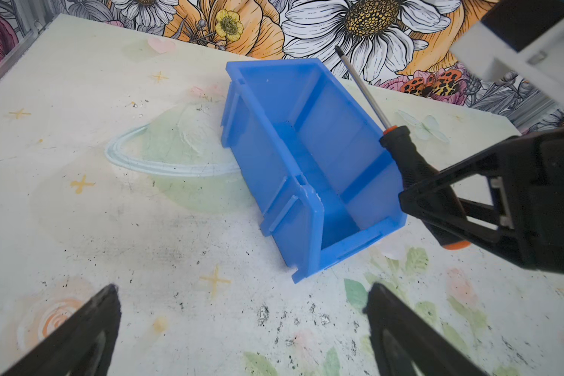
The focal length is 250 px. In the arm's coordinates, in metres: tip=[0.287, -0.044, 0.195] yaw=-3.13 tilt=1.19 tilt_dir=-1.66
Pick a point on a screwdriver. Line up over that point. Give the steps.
Screwdriver: at (400, 152)
Going straight down, the gripper lands at: (196, 355)
Offset right in the image ≈ 0.144 m
Offset up in the image ≈ 0.119 m
Image right, in the arm's axes = (cos(yaw), sin(yaw)) = (cos(-3.13), sin(-3.13)) = (-1.000, -0.012)
Image up, in the arm's axes = (-sin(yaw), cos(yaw)) = (0.012, -1.000)
Move = offset right × image right + offset up × image up = 0.144 × (-1.000, -0.012) + 0.119 × (0.012, -1.000) = (-0.143, -0.121) m
Target = tip + move = (0.287, -0.044) + (-0.143, -0.121) = (0.144, -0.165) m
Distance to move = √((-0.143)² + (-0.121)²) = 0.187 m
Already lined up (within 0.02 m)? 0.187 ≥ 0.02, so no
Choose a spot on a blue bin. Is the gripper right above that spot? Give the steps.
Blue bin: at (256, 142)
Going straight down, the gripper lands at: (196, 355)
Offset right in the image ≈ 0.042 m
Offset up in the image ≈ 0.188 m
Image right, in the arm's axes = (cos(yaw), sin(yaw)) = (cos(-3.13), sin(-3.13)) = (-1.000, -0.012)
Image up, in the arm's axes = (-sin(yaw), cos(yaw)) = (0.012, -1.000)
Move = offset right × image right + offset up × image up = 0.042 × (-1.000, -0.012) + 0.188 × (0.012, -1.000) = (-0.040, -0.189) m
Target = tip + move = (0.287, -0.044) + (-0.040, -0.189) = (0.247, -0.233) m
Distance to move = √((-0.040)² + (-0.189)²) = 0.193 m
Lined up (within 0.02 m)? 0.193 ≥ 0.02, so no
